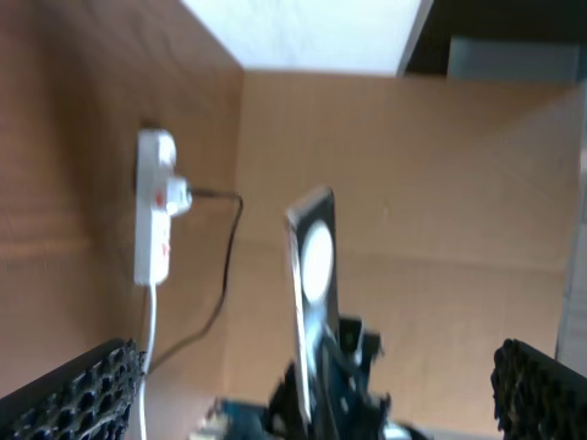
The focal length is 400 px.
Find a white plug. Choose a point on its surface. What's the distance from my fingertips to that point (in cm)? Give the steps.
Where the fingertips would meet: pixel (315, 361), depth ≈ 9.5 cm
White plug: pixel (163, 187), depth ≈ 50.2 cm
Ahead = object depth - fingertip depth = 50.2 - 9.5 = 40.7 cm
Right of the fingertips ≈ -19.7 cm
Down from the fingertips ≈ -7.5 cm
Distance = √(ahead² + right² + down²) = √(40.7² + (-19.7)² + (-7.5)²) = 45.8 cm
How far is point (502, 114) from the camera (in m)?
0.854
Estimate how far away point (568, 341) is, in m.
2.673
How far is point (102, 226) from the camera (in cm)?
45.4
